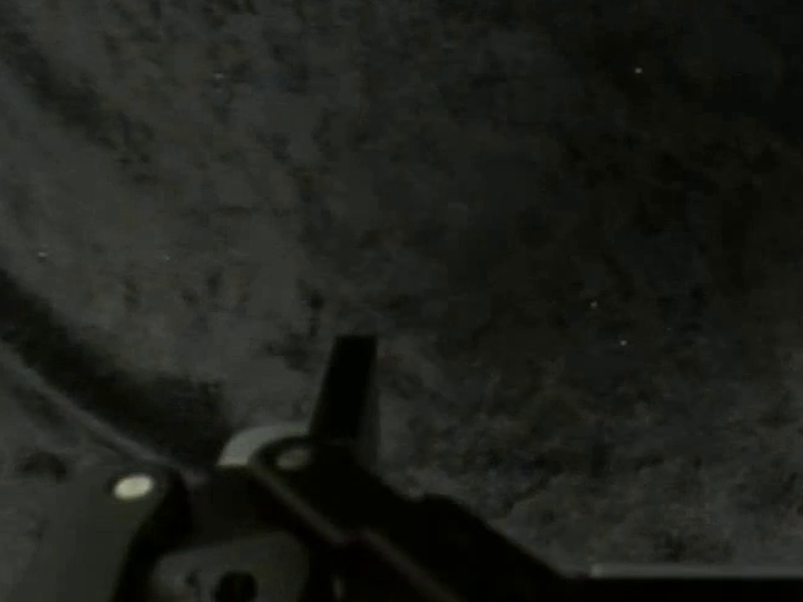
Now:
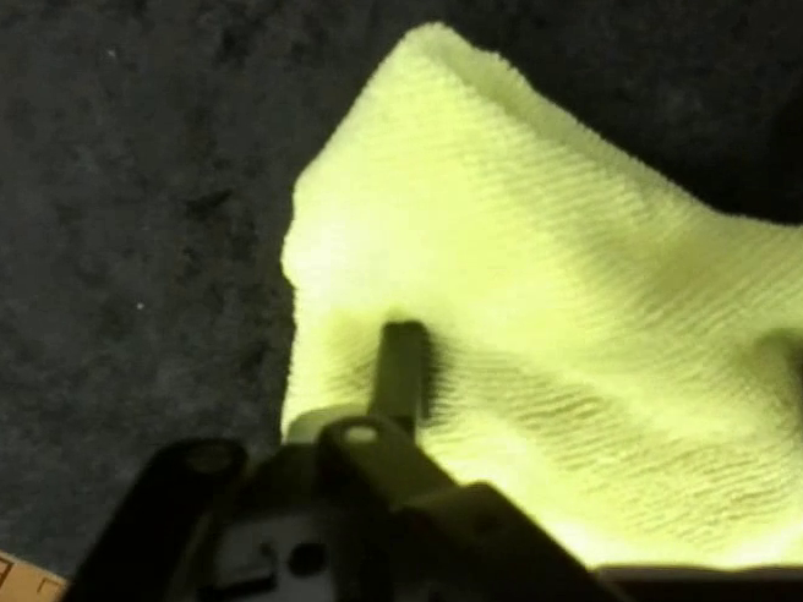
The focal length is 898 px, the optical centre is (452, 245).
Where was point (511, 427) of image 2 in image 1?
out of view
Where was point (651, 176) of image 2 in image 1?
out of view
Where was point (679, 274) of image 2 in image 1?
out of view
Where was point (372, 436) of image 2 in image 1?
on the gripper
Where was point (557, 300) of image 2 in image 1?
out of view
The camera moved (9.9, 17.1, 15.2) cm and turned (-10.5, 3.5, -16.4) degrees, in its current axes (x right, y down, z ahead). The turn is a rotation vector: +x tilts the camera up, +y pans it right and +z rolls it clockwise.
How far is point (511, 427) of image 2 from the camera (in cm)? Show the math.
Match in image 1: out of view, so can't triangulate
Depth by eye: about 15.8 cm
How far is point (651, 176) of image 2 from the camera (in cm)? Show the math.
Match in image 1: out of view, so can't triangulate
Depth by eye: about 16.2 cm
